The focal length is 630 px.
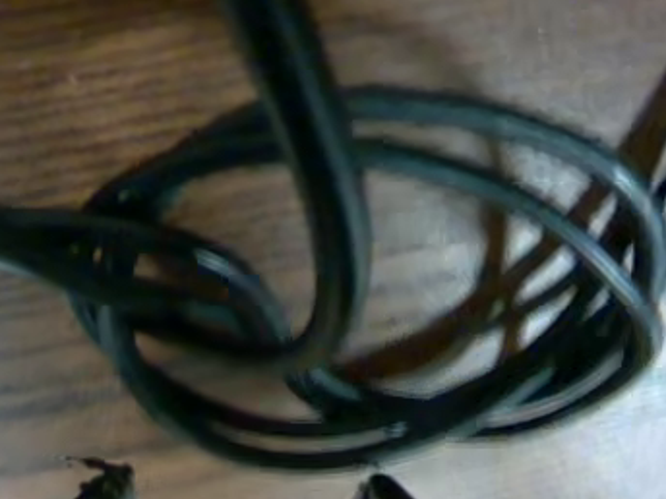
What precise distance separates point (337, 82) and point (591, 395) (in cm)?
7.7

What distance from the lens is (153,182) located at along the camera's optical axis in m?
0.080

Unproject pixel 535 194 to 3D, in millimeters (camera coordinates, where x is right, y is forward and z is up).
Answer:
(29, 97, 8)

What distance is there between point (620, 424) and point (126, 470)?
3.77 inches

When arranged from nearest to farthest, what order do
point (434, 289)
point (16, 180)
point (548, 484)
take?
point (16, 180) → point (434, 289) → point (548, 484)

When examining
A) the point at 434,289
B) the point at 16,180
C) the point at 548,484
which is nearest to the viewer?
the point at 16,180

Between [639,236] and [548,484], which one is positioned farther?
[548,484]

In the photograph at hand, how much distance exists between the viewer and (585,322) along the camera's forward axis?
0.110 metres

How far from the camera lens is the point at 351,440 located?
0.345ft

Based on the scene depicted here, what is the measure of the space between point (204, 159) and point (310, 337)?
0.098 ft

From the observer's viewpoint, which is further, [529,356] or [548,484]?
[548,484]

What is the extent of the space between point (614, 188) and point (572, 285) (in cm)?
1.9

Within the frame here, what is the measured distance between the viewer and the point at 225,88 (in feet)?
0.264

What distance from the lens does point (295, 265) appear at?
92 millimetres

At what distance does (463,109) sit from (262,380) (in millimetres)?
50

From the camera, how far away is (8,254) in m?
0.074

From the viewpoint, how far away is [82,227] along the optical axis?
77mm

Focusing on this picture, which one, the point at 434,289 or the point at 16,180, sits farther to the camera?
the point at 434,289

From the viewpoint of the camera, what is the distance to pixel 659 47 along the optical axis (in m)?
0.097

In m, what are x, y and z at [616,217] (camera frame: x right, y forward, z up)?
(0.045, 0.106, 0.005)

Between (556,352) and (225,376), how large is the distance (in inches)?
2.22

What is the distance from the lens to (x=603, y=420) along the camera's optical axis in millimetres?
128

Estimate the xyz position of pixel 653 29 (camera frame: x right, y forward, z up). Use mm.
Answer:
(45, 95, 31)
